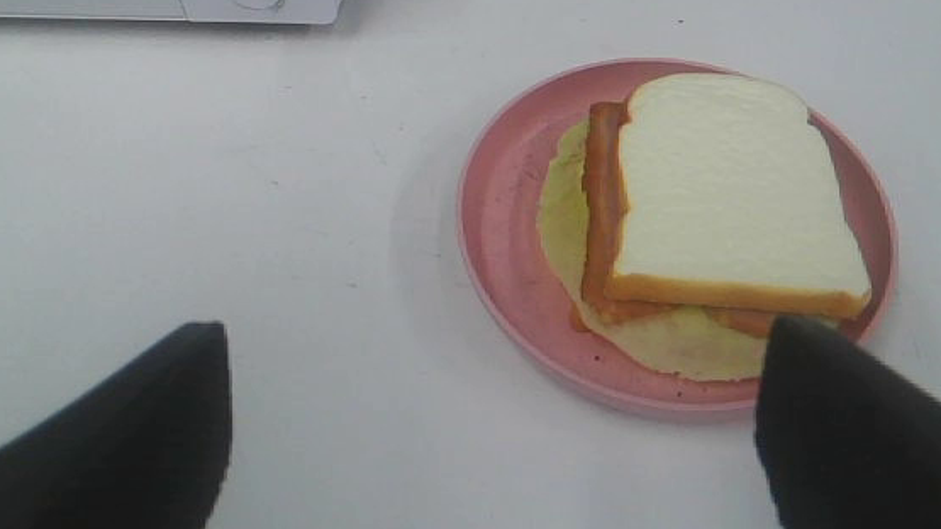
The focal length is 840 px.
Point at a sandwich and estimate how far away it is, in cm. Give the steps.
Location: (692, 219)
Endpoints: (563, 285), (835, 175)
Size in the image = sqrt((835 - 563)^2 + (285 - 175)^2) = 293 px
Actual size: about 13.5 cm
Distance = focal length * actual size / size in the image = 840 * 13.5 / 293 = 38.7 cm
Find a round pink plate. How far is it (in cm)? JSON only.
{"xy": [519, 290], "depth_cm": 40.5}
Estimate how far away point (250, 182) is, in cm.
45.9
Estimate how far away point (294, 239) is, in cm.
43.2
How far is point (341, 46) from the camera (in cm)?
53.3
